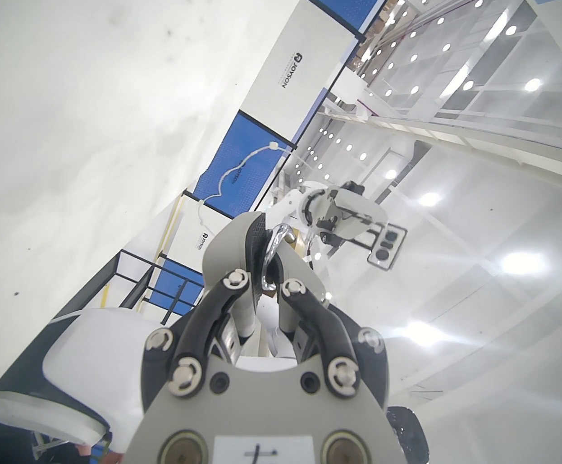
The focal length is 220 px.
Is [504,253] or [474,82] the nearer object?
[504,253]

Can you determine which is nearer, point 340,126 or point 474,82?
point 474,82

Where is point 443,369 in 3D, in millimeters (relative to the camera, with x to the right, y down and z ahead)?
(4162, 3507, 5339)

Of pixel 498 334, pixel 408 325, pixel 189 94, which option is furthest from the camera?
pixel 408 325

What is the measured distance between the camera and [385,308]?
6933 millimetres

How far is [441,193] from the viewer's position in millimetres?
6530

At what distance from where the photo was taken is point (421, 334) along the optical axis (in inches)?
236.46

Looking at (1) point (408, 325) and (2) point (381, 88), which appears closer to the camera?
(1) point (408, 325)

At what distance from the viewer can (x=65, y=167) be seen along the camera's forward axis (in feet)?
0.380

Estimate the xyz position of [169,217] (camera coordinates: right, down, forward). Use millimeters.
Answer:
(-1973, -263, 3684)

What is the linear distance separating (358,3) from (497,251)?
5848 millimetres

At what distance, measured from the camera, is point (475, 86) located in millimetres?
6353

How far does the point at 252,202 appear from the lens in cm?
347.1

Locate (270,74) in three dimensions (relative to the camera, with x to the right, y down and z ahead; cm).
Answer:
(-13.1, -193.0, 259.2)

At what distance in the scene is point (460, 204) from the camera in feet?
19.652

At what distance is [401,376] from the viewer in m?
6.136

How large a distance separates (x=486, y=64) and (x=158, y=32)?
10.188 meters

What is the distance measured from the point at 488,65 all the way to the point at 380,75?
513.9cm

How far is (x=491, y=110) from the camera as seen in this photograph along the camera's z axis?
5518 millimetres

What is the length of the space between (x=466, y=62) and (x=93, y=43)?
10.657 m

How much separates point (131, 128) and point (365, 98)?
11.181m

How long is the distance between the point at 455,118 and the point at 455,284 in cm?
508.4

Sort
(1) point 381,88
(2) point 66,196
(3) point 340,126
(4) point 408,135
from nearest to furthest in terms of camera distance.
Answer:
(2) point 66,196
(4) point 408,135
(1) point 381,88
(3) point 340,126
